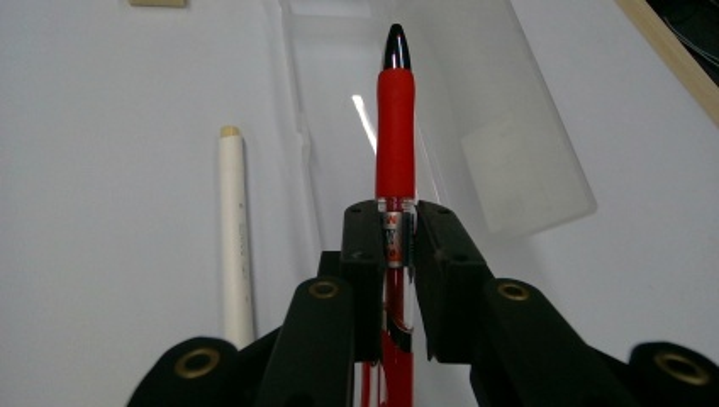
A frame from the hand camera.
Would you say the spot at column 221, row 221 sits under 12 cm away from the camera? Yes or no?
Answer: No.
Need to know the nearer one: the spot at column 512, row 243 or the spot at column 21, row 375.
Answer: Pretty sure it's the spot at column 21, row 375.
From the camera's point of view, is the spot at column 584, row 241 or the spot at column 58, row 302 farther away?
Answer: That would be the spot at column 584, row 241.
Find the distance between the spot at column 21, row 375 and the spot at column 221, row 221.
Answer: Roughly 10.1 cm.
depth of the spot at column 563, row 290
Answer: Estimated at 22.3 cm.
